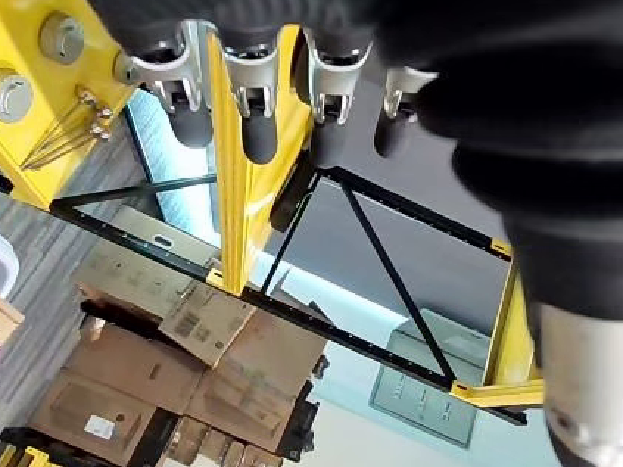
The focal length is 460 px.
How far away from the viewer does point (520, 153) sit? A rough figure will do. about 3 in
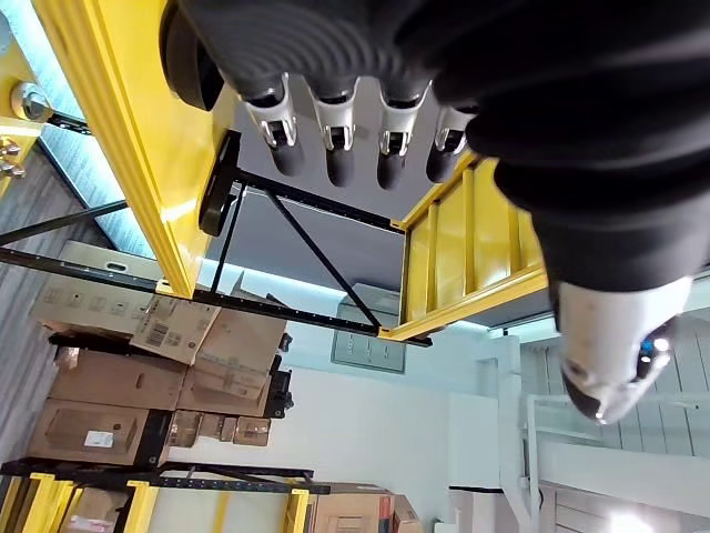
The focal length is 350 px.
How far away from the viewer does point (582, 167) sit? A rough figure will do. about 3 in
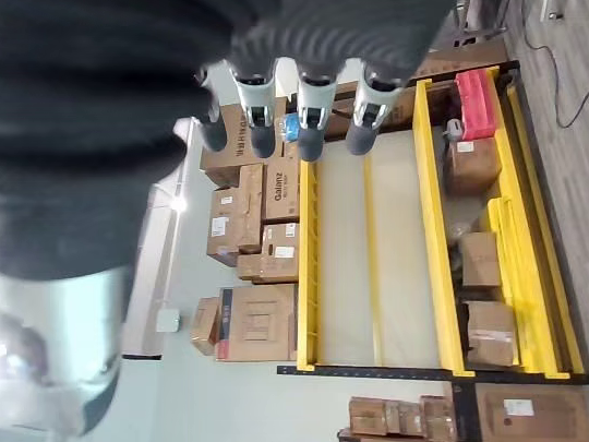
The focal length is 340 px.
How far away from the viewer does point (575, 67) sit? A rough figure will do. about 61 in
